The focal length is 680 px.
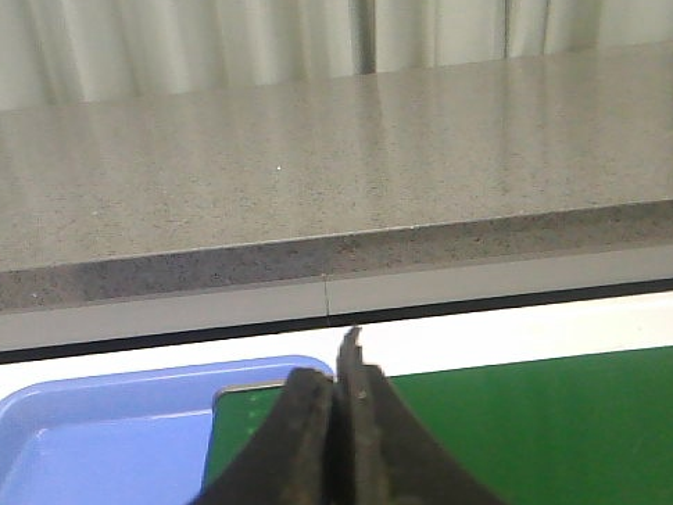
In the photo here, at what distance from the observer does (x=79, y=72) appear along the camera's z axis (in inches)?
44.71

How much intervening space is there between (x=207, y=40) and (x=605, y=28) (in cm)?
68.8

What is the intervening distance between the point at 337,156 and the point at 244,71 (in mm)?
461

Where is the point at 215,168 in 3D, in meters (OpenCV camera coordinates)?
(-0.139, -0.097, 0.783)

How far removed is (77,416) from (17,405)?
4.4 centimetres

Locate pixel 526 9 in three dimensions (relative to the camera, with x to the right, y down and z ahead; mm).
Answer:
(315, -403, 1136)

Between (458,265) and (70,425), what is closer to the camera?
(70,425)

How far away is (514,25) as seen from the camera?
1155mm

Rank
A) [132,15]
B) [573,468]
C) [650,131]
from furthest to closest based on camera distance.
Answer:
[132,15] → [650,131] → [573,468]

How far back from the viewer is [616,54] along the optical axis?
109.5 cm

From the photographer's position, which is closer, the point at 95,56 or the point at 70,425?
the point at 70,425

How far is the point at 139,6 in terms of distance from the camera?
1122 millimetres

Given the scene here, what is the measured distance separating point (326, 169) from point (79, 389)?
35.3cm

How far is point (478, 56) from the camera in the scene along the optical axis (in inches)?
46.08

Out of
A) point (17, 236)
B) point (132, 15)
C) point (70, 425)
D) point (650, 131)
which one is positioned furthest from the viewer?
point (132, 15)

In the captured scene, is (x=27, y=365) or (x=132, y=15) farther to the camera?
(x=132, y=15)

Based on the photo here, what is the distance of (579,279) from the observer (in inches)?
24.98

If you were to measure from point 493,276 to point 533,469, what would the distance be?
0.928 feet

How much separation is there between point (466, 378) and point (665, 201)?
0.281 meters

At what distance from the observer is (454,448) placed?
39.1cm

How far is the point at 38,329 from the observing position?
61.9 cm

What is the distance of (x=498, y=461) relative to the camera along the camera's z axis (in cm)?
37.0

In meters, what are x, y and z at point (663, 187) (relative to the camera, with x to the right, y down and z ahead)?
(0.291, -0.057, 0.609)
